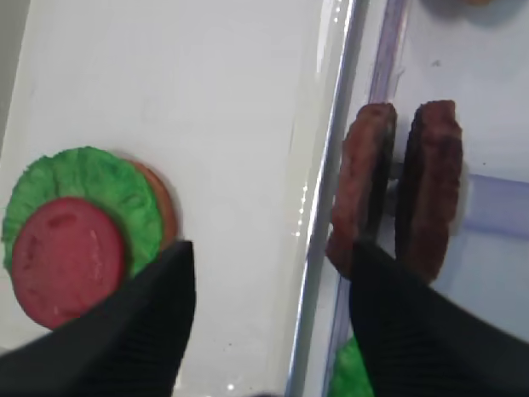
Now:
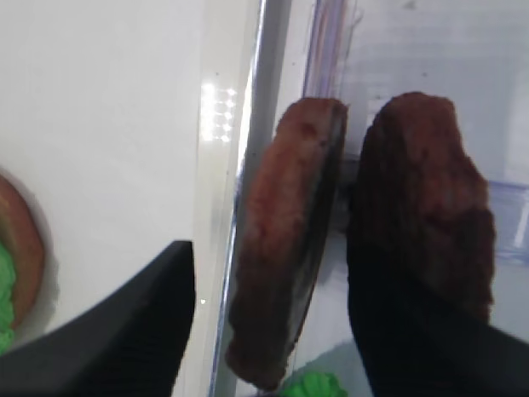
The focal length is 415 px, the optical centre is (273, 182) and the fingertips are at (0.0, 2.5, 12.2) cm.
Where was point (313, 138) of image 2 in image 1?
[379, 116]
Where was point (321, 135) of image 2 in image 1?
[383, 115]
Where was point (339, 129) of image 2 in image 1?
[391, 128]
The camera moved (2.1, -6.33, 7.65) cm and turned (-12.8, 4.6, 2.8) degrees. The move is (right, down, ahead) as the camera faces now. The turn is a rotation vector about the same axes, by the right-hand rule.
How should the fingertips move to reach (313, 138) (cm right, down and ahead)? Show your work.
In image 1: (379, 116)
Lens distortion: small
Without the rotation = (379, 116) rotated by (12.8, -4.6, -2.8) degrees = (344, 13)
Shift in y = 13 - 138 = -125 px
Pixels from centre = 13 - 182 = -169 px
Depth = (focal length · move down - pixels from centre · move ahead) / shift = (415 · (-6.33) - (-169) · 7.65) / (-125) = (-2626.95 - (-1292.85)) / (-125) = -1334.1 / (-125) = 10.7 cm
Right of the camera = (x - centre x) · depth / focal length = (313 - 273) · 10.7 / 415 = 1.0 cm
Down from the camera = (y - centre y) · depth / focal length = (138 - 182) · 10.7 / 415 = -1.1 cm
From the fingertips = (right, down, depth) - fingertips = (1.0, -1.1, 10.7) - (0.0, 2.5, 12.2) = (1.0, -3.6, -1.5) cm
Between the fingers? no
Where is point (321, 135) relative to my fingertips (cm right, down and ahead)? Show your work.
In image 1: (383, 115)
Lens distortion: small
Without the rotation = (383, 115) rotated by (12.8, -4.6, -2.8) degrees = (348, 12)
Shift in y = 12 - 135 = -123 px
Pixels from centre = 12 - 182 = -170 px
Depth = (focal length · move down - pixels from centre · move ahead) / shift = (415 · (-6.33) - (-170) · 7.65) / (-123) = (-2626.95 - (-1300.5)) / (-123) = -1326.45 / (-123) = 10.8 cm
Right of the camera = (x - centre x) · depth / focal length = (321 - 273) · 10.8 / 415 = 1.2 cm
Down from the camera = (y - centre y) · depth / focal length = (135 - 182) · 10.8 / 415 = -1.2 cm
From the fingertips = (right, down, depth) - fingertips = (1.2, -1.2, 10.8) - (0.0, 2.5, 12.2) = (1.2, -3.7, -1.4) cm
Between the fingers? no
